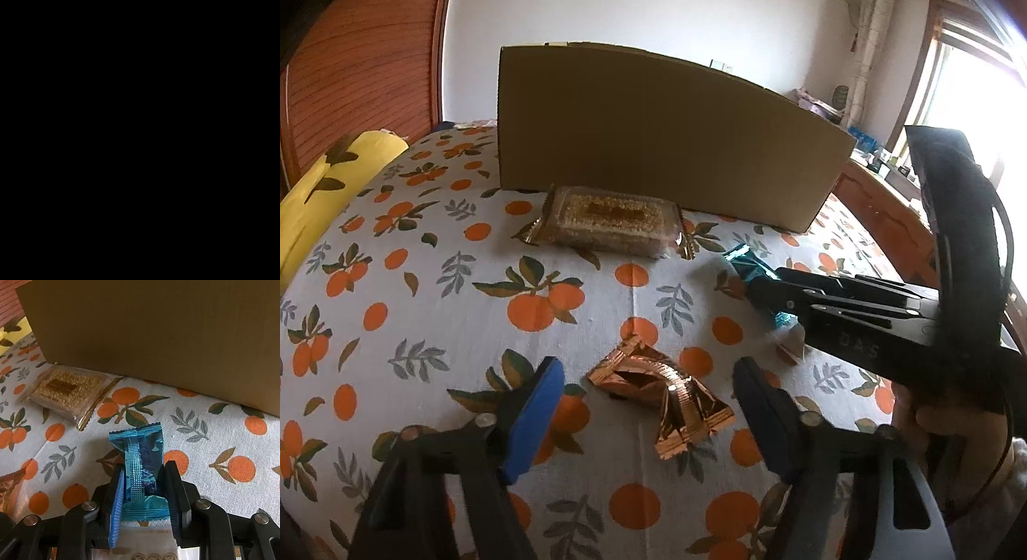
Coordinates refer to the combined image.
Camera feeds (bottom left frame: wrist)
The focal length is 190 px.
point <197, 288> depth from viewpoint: 9.7 centimetres.
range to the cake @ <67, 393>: 16.6 centimetres.
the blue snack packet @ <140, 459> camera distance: 11.8 centimetres.
